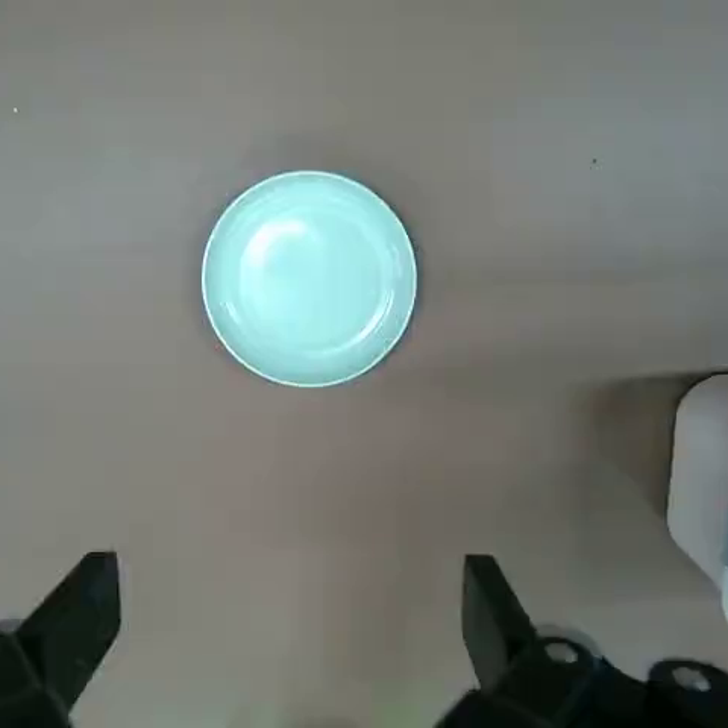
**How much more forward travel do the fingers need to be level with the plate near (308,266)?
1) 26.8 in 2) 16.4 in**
2

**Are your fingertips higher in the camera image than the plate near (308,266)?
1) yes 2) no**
2

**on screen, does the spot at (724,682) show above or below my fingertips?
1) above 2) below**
2

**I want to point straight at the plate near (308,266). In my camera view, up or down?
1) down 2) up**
2

